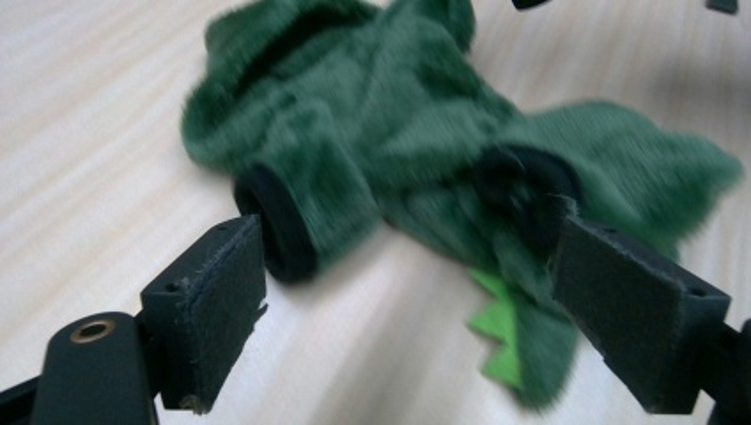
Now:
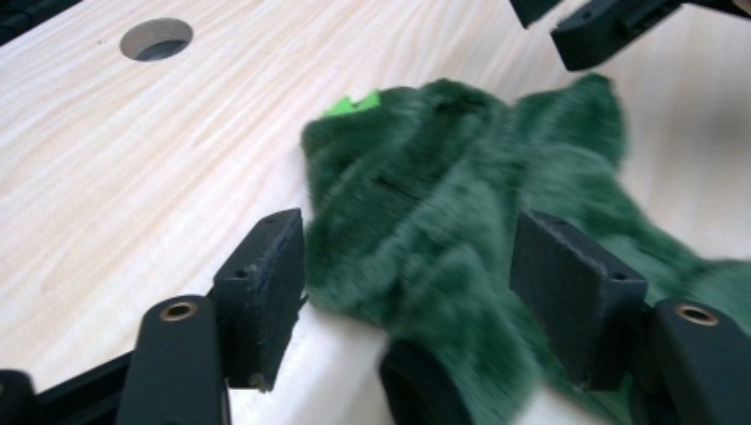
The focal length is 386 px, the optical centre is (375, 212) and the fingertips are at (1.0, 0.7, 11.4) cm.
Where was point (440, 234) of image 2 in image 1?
[303, 94]
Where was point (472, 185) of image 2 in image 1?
[341, 62]
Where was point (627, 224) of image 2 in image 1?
[467, 85]
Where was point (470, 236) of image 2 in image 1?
[327, 93]
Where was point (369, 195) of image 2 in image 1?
[248, 69]
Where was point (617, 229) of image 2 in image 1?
[458, 90]
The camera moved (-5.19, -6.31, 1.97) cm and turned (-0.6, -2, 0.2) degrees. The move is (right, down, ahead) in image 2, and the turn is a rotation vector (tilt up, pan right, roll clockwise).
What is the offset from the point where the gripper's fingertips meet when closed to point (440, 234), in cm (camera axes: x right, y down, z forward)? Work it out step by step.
Match in image 1: (303, 94)
Lens distortion: small
Without the rotation = (303, 94) rotated by (0.6, 2, -0.2) degrees = (316, 91)
Shift in y = 91 - 234 = -143 px
Pixels from centre = 91 - 212 = -121 px
Depth = (focal length × move down - pixels from centre × move ahead) / shift = (386 × (-6.31) - (-121) × 1.97) / (-143) = (-2435.66 - (-238.37)) / (-143) = -2197.29 / (-143) = 15.4 cm
Right of the camera = (x - centre x) × depth / focal length = (440 - 375) × 15.4 / 386 = 2.6 cm
Down from the camera = (y - centre y) × depth / focal length = (234 - 212) × 15.4 / 386 = 0.9 cm
Offset = (right, down, depth) - fingertips = (2.6, 0.9, 15.4) - (1.0, 0.7, 11.4) = (1.6, 0.2, 4.0) cm
Between the fingers? no
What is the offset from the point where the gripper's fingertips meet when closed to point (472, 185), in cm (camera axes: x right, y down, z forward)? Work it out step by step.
Match in image 1: (341, 62)
Lens distortion: small
Without the rotation = (341, 62) rotated by (0.6, 2, -0.2) degrees = (354, 58)
Shift in y = 58 - 185 = -127 px
Pixels from centre = 58 - 212 = -154 px
Depth = (focal length × move down - pixels from centre × move ahead) / shift = (386 × (-6.31) - (-154) × 1.97) / (-127) = (-2435.66 - (-303.38)) / (-127) = -2132.28 / (-127) = 16.8 cm
Right of the camera = (x - centre x) × depth / focal length = (472 - 375) × 16.8 / 386 = 4.2 cm
Down from the camera = (y - centre y) × depth / focal length = (185 - 212) × 16.8 / 386 = -1.2 cm
Offset = (right, down, depth) - fingertips = (4.2, -1.2, 16.8) - (1.0, 0.7, 11.4) = (3.2, -1.9, 5.4) cm
Between the fingers? no
